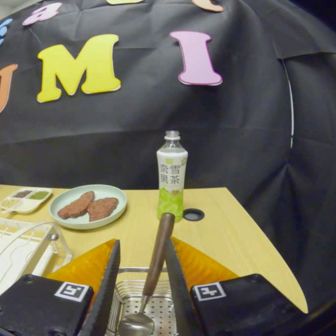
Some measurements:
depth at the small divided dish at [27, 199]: 388 millimetres.
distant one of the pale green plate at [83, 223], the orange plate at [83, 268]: The pale green plate.
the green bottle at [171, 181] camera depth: 321 millimetres.
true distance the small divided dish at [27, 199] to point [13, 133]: 355 millimetres.
